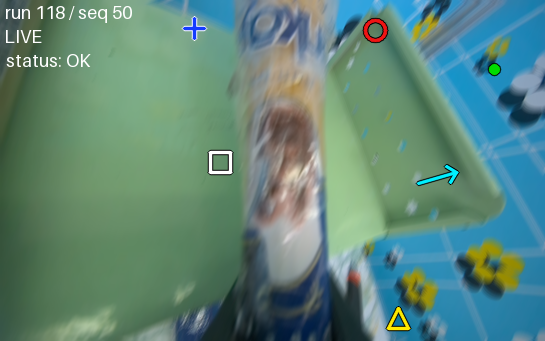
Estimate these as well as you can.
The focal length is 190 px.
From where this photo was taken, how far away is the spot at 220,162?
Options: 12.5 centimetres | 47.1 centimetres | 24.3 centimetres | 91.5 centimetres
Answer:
12.5 centimetres
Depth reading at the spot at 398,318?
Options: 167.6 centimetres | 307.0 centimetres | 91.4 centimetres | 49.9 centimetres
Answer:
49.9 centimetres
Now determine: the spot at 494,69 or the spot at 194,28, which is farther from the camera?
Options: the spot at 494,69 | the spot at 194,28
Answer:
the spot at 494,69
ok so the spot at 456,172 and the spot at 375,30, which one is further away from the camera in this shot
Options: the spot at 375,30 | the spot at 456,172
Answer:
the spot at 375,30
